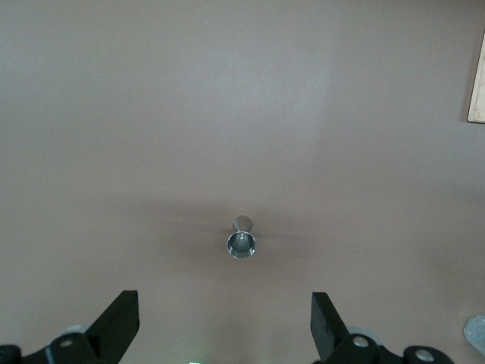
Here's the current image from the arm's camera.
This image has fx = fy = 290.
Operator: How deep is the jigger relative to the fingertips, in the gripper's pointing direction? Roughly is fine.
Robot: 400 mm
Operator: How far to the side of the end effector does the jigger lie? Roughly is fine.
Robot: Right by 2 mm
